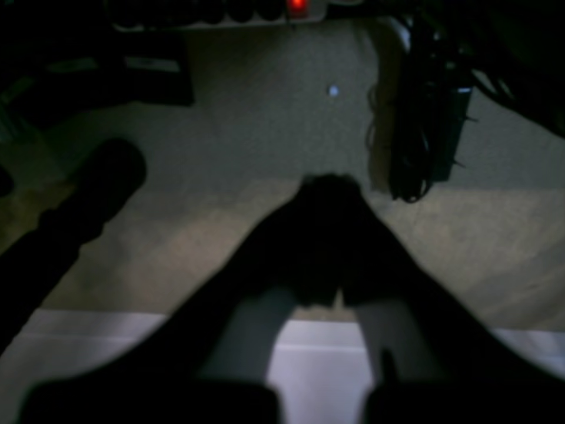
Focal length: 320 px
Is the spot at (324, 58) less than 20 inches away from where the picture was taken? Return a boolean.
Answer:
True
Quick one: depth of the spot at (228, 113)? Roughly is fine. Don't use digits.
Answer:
Ten inches
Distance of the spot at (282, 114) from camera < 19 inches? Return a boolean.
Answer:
True
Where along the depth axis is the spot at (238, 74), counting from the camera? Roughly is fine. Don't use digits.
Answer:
Nine inches
